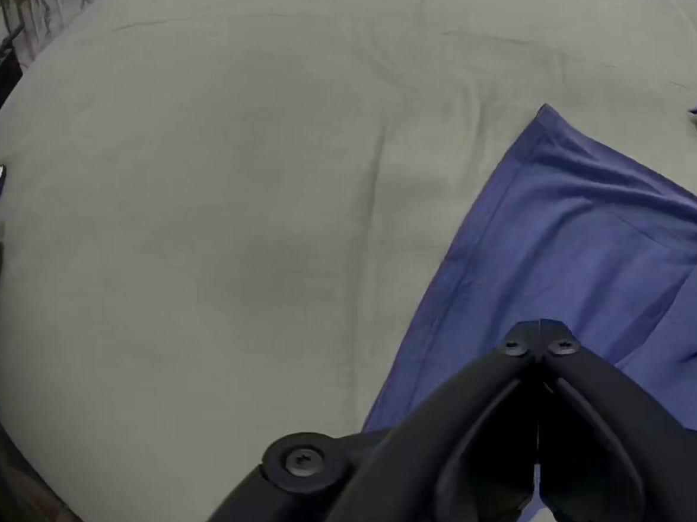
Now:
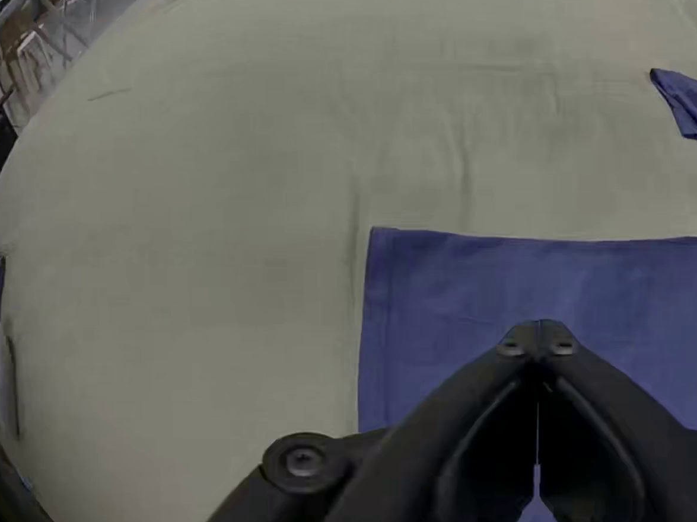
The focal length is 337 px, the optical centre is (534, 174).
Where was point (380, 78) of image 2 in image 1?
[407, 41]
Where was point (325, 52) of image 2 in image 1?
[356, 13]
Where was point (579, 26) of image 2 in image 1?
[589, 22]
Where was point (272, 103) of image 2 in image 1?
[304, 50]
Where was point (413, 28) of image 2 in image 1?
[438, 3]
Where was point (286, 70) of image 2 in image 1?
[318, 23]
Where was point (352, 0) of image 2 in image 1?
out of view
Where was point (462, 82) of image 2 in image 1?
[481, 54]
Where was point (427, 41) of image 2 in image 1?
[451, 16]
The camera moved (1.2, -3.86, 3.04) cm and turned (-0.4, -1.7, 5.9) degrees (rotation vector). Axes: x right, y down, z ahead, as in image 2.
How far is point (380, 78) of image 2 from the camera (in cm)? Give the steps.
Same point in image 1: (407, 41)
Lens distortion: too large to triangulate
Depth by eye ≈ 32.3 cm
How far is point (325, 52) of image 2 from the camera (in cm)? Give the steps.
Same point in image 1: (356, 13)
Lens distortion: too large to triangulate
Depth by eye ≈ 33.4 cm
